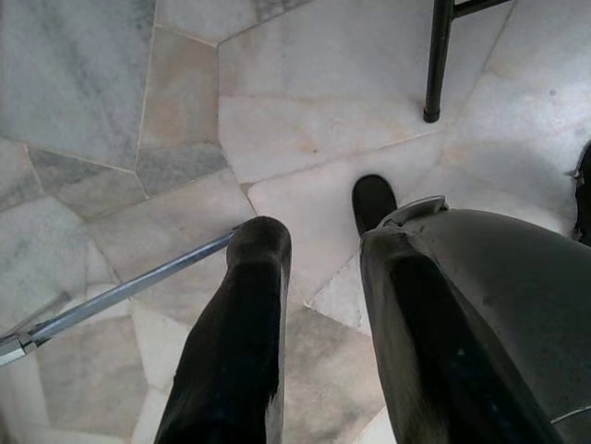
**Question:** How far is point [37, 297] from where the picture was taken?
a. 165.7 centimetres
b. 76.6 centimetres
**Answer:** b.

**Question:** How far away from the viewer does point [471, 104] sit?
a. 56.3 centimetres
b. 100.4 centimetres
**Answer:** a.

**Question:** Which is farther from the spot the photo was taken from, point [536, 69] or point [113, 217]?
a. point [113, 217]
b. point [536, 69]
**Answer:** a.

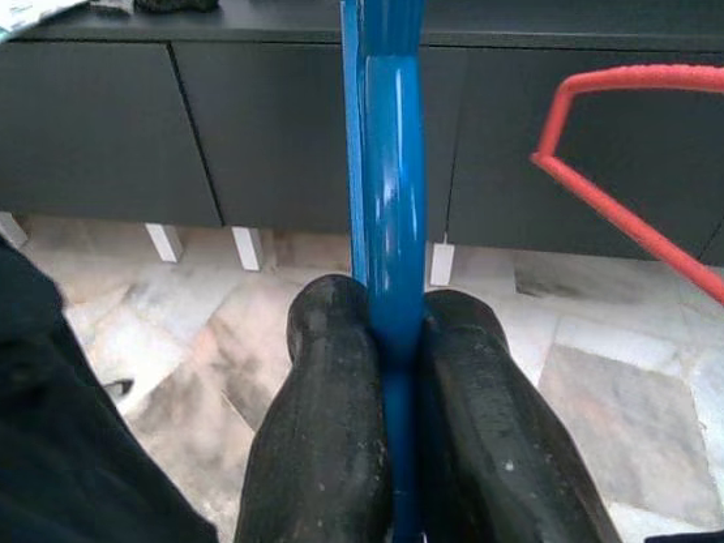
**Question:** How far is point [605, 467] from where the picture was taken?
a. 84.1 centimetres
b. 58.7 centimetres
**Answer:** a.

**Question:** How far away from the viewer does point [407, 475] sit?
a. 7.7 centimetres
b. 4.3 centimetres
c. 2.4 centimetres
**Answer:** a.

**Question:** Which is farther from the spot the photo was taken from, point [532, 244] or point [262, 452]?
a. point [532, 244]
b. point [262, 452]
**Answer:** a.

